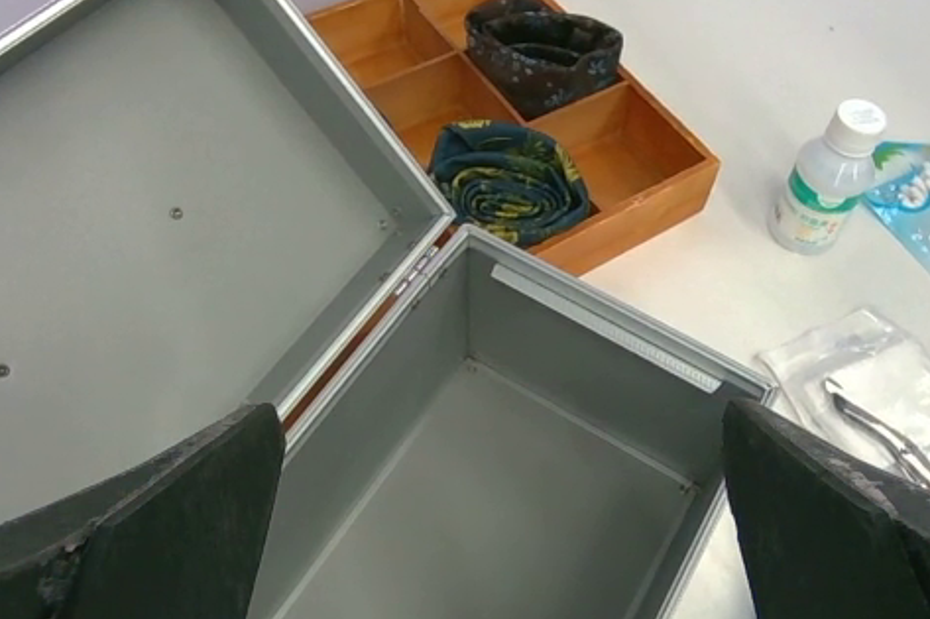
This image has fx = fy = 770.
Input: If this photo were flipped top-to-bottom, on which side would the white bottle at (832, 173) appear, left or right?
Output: right
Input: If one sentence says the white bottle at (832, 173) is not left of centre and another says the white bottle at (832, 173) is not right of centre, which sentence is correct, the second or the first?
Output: the first
